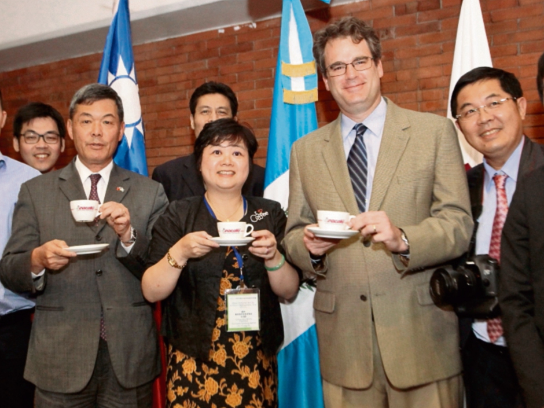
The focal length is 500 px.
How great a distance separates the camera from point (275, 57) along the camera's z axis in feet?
13.9

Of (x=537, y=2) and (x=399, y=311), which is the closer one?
(x=399, y=311)

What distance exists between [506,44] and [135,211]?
2.84m

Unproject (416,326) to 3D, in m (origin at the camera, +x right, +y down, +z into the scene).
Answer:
(0.53, 0.45, 1.84)

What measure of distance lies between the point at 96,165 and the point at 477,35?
2.44 metres

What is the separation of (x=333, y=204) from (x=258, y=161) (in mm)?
2470

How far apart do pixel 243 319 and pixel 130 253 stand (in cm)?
59

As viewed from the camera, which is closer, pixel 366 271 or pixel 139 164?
pixel 366 271

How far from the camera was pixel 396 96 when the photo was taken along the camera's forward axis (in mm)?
3894

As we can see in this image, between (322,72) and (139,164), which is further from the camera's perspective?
(139,164)

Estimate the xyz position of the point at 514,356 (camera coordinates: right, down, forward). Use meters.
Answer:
(0.78, 0.49, 1.62)

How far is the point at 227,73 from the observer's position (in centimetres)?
447

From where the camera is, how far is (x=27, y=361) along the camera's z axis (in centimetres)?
222

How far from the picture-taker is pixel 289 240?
6.62 ft

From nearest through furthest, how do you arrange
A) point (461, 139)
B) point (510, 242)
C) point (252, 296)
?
point (510, 242), point (252, 296), point (461, 139)

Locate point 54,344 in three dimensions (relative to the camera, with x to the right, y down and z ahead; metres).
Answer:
(-0.96, 0.62, 2.15)

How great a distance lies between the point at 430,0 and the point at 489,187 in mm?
2081

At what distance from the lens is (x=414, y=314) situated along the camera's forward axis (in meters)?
1.85

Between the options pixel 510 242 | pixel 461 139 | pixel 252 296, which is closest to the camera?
pixel 510 242

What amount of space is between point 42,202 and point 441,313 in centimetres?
179

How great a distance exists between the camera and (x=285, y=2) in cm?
320

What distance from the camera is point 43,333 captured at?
2189 millimetres

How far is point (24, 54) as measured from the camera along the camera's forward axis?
16.7 ft
